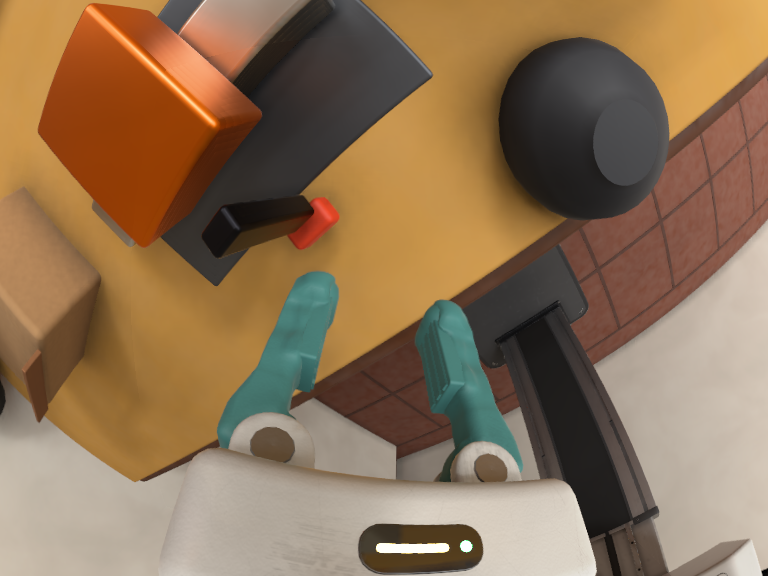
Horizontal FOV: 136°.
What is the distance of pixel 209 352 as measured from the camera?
0.706ft

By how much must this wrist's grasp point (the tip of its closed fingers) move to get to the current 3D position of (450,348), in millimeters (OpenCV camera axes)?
(24, 11, -20)

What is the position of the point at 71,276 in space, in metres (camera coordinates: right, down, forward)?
(-0.225, -0.008, 0.155)

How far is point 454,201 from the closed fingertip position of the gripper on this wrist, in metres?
0.068

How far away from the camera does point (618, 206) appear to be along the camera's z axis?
116 millimetres

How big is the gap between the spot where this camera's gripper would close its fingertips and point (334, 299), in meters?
0.020

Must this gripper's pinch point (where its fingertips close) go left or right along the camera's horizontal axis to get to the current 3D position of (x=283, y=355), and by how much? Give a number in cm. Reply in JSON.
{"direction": "left", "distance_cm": 2.5}

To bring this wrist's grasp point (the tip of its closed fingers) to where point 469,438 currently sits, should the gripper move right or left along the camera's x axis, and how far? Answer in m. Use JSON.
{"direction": "right", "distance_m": 0.025}

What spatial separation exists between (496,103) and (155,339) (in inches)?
11.00

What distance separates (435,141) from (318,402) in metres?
1.600

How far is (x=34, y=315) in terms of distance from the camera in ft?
0.389

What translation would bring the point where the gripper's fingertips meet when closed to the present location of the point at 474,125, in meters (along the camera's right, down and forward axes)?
(0.043, -0.082, 0.006)

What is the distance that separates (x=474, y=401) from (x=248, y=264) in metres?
0.142

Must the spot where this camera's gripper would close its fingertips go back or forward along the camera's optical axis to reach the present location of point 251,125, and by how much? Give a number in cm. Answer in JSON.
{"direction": "back", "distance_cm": 2.9}

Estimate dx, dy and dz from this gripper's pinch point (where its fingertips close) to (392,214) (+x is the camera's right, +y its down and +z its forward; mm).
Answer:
(6, -45, 32)

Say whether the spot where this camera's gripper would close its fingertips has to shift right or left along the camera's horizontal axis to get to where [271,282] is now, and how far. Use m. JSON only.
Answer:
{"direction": "left", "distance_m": 0.063}

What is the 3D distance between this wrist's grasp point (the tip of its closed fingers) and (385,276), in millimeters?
54

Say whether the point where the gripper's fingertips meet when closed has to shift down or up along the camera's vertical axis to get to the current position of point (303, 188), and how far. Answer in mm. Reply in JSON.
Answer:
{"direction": "up", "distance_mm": 57}

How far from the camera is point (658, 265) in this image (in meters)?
1.059

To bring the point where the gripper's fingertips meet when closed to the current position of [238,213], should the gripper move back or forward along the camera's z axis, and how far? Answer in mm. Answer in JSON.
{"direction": "back", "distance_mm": 33}
